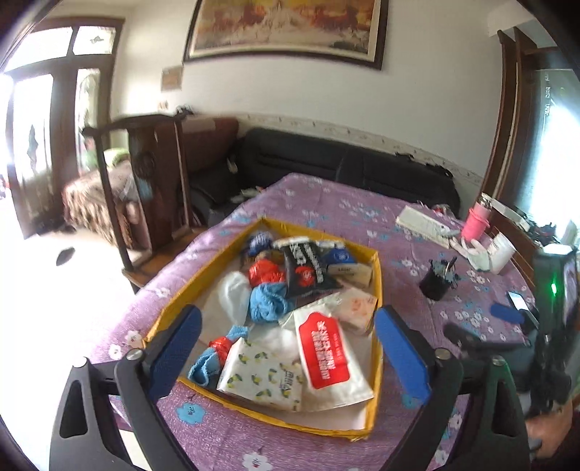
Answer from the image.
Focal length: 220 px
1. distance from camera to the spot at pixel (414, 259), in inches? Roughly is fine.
18 inches from the camera.
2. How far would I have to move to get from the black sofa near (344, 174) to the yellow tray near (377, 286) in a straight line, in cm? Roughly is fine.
Roughly 137 centimetres in a straight line.
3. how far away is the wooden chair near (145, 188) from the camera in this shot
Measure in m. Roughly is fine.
That's 0.65 metres.
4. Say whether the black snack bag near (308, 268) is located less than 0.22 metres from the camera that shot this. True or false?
False
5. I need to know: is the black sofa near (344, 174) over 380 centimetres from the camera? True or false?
False
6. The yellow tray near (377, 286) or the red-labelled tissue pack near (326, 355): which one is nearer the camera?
Closer: the red-labelled tissue pack
